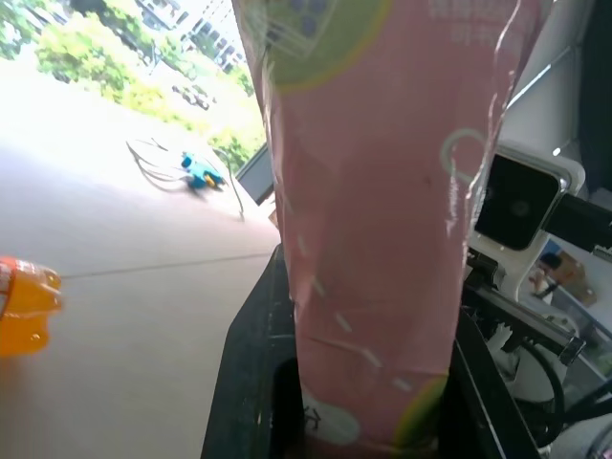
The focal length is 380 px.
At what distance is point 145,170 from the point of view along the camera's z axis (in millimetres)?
613

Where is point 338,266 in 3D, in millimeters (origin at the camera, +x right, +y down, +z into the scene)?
(5, 6, 63)

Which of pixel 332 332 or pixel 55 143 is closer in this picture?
pixel 332 332

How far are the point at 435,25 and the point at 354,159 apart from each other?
0.073 feet

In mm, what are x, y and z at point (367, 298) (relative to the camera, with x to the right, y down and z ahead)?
(10, 11, 63)

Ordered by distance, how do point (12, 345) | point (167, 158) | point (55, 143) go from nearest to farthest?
point (12, 345), point (55, 143), point (167, 158)

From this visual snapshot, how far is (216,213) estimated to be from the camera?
690 millimetres

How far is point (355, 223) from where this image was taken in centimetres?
6.1

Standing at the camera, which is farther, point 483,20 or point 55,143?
point 55,143

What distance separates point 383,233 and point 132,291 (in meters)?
0.377

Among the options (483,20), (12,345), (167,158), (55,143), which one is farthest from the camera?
(167,158)

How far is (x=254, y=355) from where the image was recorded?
2.54 inches

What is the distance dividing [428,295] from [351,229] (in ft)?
0.056

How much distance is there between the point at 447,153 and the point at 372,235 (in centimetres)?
1.7

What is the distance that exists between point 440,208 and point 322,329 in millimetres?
28

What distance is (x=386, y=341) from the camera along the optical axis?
6.4 centimetres

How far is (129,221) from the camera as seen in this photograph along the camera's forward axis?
0.471m

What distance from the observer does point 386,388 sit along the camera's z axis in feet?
0.214

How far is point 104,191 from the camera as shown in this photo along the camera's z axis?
19.00 inches

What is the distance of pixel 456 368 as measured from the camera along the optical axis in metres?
0.067

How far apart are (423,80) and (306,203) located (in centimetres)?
2.6

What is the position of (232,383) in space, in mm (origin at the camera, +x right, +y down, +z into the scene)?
(-12, 25, 61)
